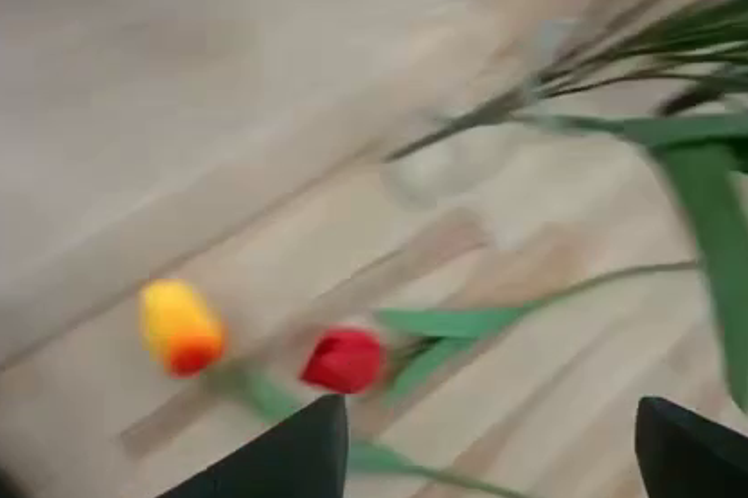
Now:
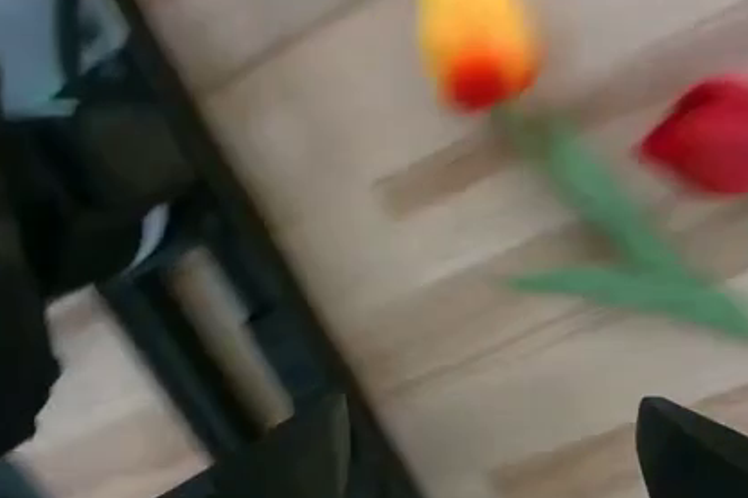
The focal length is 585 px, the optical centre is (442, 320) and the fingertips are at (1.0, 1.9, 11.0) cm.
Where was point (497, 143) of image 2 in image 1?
[208, 390]
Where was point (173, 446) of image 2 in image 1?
out of view
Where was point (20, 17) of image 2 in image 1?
out of view
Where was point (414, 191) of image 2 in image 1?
[153, 433]
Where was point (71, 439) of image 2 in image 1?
out of view
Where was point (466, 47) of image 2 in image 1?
[181, 335]
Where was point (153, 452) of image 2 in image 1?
out of view
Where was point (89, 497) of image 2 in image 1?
out of view
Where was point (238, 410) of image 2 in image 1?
out of view
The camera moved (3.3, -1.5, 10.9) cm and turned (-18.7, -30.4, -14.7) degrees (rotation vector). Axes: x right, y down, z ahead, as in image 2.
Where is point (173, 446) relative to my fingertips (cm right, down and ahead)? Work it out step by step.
Same point in image 1: out of view, so can't triangulate
Depth ~ 25.5 cm
Right of the camera = (x - centre x) * depth / focal length = (173 - 442) * 25.5 / 585 = -11.7 cm
Down from the camera = (y - centre y) * depth / focal length = (446 - 320) * 25.5 / 585 = 5.5 cm
From the fingertips = (right, down, depth) - fingertips = (-11.7, 5.5, 25.5) - (1.0, 1.9, 11.0) = (-12.7, 3.6, 14.5) cm
Would the fingertips close on that exact spot? no
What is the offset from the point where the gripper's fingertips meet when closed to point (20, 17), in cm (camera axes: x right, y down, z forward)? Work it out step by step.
Same point in image 1: out of view, so can't triangulate
Depth ~ 19.7 cm
Right of the camera ~ -14.4 cm
Down from the camera ~ -10.4 cm
From the fingertips = (right, down, depth) - fingertips = (-14.4, -10.4, 19.7) - (1.0, 1.9, 11.0) = (-15.4, -12.3, 8.7) cm
Would the fingertips close on that exact spot? no
